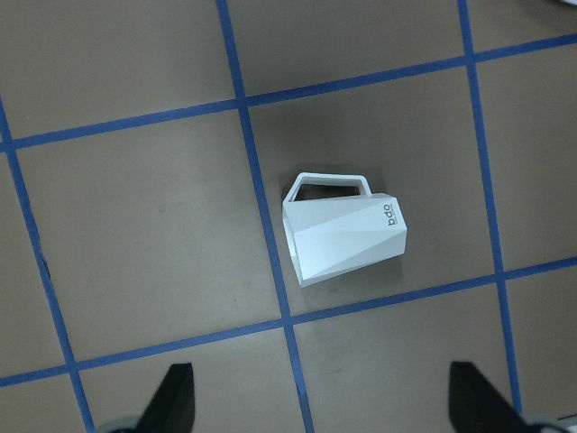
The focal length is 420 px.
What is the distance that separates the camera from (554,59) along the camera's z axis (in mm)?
439

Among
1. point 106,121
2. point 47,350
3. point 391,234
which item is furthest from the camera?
point 47,350

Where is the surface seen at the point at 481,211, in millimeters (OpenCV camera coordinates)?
(207, -5, 456)

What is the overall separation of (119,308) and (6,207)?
15.4 cm

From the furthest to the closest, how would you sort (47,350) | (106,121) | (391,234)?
(47,350), (106,121), (391,234)

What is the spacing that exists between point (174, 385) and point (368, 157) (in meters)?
0.353

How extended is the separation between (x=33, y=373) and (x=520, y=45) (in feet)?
2.056

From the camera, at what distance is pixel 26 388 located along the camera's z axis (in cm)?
45.2

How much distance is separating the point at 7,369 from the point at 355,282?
1.275 ft

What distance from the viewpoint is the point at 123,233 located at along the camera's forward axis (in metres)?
0.436

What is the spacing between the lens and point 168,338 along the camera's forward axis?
45.4 cm

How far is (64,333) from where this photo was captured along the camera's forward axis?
1.465 feet

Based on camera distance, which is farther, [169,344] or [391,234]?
[169,344]

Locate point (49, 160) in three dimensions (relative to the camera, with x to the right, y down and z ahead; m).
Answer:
(-0.247, -0.056, 0.422)

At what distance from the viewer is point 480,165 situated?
0.450m

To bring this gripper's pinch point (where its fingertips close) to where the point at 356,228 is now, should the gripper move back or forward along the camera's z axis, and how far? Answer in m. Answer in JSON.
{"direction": "forward", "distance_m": 0.219}

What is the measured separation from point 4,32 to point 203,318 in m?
0.348

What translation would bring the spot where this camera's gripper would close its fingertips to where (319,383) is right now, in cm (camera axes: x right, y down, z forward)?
(1.9, 13.2, 31.1)

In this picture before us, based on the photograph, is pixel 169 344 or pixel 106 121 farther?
pixel 169 344

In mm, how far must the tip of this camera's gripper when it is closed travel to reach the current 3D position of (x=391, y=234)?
242

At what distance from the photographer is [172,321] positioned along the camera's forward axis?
452 millimetres

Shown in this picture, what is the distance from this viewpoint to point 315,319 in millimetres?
462

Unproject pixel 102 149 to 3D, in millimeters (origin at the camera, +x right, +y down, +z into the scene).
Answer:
(-193, -68, 424)

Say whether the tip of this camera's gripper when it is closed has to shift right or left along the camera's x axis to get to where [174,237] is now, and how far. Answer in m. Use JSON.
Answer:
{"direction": "left", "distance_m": 0.136}

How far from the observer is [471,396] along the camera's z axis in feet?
0.416

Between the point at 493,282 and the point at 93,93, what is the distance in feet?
1.547

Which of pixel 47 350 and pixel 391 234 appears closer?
pixel 391 234
